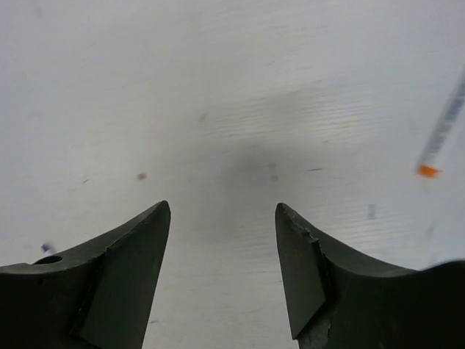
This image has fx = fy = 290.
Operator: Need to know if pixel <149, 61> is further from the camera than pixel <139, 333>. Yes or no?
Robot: yes
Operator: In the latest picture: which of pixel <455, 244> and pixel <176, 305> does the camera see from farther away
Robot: pixel <176, 305>
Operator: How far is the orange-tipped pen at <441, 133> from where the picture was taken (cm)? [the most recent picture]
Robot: 20.2 centimetres
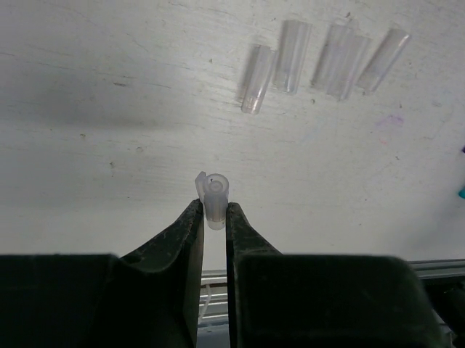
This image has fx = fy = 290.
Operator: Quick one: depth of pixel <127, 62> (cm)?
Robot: 15.5 centimetres
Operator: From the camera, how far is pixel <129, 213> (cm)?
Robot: 21.8 centimetres
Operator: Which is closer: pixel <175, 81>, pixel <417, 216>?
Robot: pixel <175, 81>
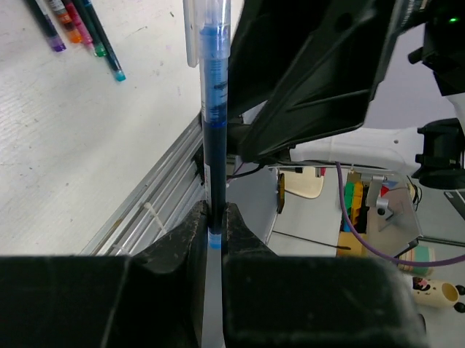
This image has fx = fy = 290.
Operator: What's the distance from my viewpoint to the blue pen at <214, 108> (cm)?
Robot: 10.5 centimetres
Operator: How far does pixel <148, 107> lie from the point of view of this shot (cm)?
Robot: 37.0 centimetres
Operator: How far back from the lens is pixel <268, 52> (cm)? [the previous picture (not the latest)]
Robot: 17.2 centimetres
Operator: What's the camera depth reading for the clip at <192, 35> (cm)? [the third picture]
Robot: 9.2 centimetres
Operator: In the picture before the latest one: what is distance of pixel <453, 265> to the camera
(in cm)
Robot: 45.6 centimetres
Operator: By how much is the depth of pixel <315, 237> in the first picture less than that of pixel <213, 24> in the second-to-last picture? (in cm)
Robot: 5.6 centimetres
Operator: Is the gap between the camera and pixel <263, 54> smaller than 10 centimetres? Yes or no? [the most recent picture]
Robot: no
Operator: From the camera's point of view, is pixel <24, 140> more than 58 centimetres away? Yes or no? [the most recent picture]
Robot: no
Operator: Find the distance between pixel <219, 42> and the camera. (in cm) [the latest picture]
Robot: 9.1 centimetres
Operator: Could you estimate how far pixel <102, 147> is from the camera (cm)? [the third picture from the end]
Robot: 24.9 centimetres
